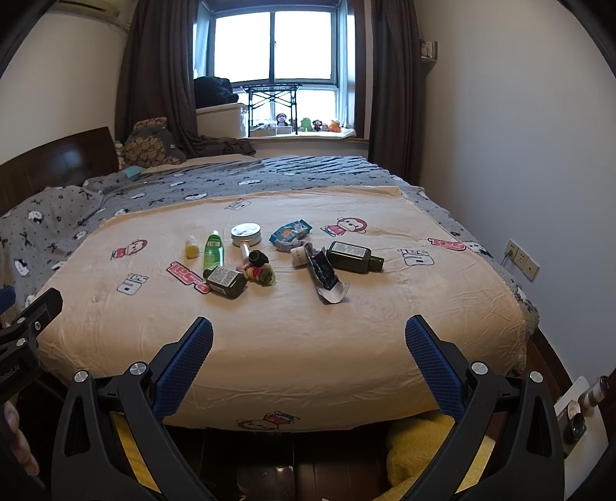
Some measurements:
(1) Need to know the nearer one: the spot at pixel x=412, y=385 or the spot at pixel x=231, y=273.
Solution: The spot at pixel x=412, y=385 is the nearer one.
(2) the depth at the spot at pixel x=213, y=322, in cm?
Solution: Around 32.4 cm.
(3) how much farther is the spot at pixel x=174, y=123 compared to the spot at pixel x=403, y=316
[cm]
Solution: The spot at pixel x=174, y=123 is 112.3 cm farther back.
(4) camera to the spot at pixel x=484, y=123 longer than camera to the spot at pixel x=498, y=336?
Solution: Yes.
(5) Quick check: how far is the spot at pixel x=498, y=336 from the spot at pixel x=231, y=273, in cm?
Solution: It comes to 48.1 cm.
